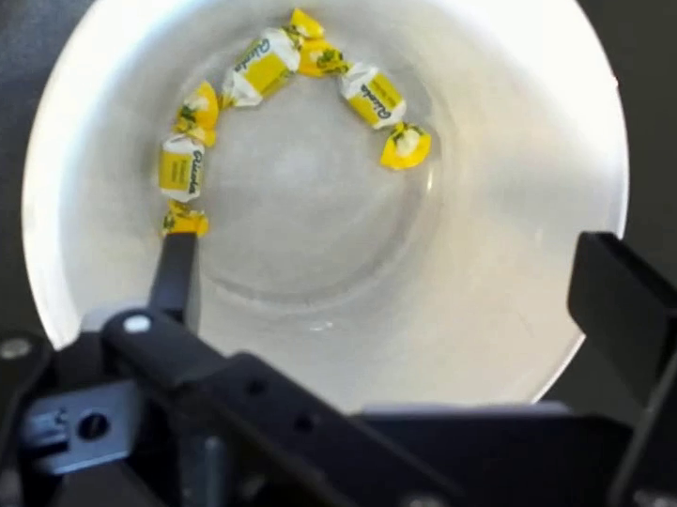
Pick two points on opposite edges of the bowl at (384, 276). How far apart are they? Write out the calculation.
Real size ~ 15.8 cm
Edge pixels: (51, 77), (626, 202)
Apparent size = sqrt((626 - 51)**2 + (202 - 77)**2) = 588 px
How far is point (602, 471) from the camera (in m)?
0.09
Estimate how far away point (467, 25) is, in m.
0.21
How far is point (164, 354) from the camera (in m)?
0.11
